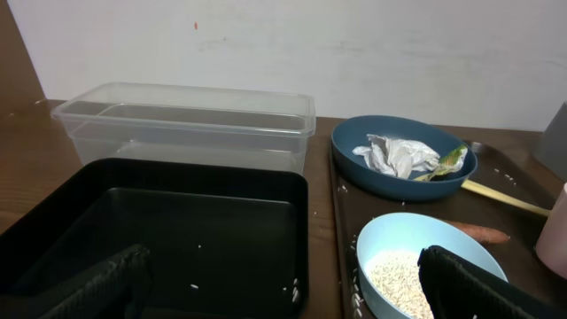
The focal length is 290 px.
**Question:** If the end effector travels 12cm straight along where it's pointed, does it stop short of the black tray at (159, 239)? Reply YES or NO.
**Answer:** YES

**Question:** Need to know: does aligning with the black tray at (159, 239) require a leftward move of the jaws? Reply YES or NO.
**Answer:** YES

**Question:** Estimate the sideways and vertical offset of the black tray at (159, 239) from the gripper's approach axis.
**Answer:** left 13.3cm / down 13.8cm

